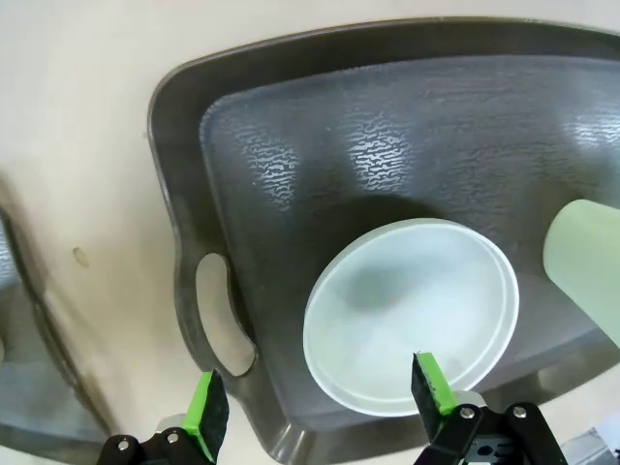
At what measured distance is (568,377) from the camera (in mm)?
246

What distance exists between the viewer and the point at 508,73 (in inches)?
6.67

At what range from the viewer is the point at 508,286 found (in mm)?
169

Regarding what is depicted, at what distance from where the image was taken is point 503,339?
0.175 meters

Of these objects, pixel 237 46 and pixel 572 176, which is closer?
pixel 237 46

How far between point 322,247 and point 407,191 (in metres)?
0.057

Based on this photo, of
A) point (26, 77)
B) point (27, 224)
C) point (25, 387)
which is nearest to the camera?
point (26, 77)

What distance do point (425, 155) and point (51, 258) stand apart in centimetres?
23.8

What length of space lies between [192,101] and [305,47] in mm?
60

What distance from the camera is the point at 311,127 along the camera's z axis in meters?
0.174

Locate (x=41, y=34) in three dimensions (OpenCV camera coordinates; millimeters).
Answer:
(-159, -123, 140)

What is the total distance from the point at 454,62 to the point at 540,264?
0.153 meters

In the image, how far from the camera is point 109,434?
0.793ft

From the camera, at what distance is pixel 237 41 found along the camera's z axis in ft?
0.520

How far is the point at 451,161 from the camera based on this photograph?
18.6cm

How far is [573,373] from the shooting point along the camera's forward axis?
0.246 metres

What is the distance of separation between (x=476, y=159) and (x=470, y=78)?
47 millimetres

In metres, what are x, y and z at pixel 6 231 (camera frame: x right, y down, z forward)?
(-0.200, -0.006, 0.174)

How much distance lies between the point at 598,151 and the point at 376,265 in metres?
0.197

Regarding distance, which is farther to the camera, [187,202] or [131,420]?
[131,420]

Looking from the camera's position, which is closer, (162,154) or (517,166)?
(162,154)

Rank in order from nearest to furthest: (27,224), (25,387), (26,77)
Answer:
1. (26,77)
2. (27,224)
3. (25,387)

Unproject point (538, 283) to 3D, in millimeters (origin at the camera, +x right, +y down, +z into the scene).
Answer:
(173, 32, 220)
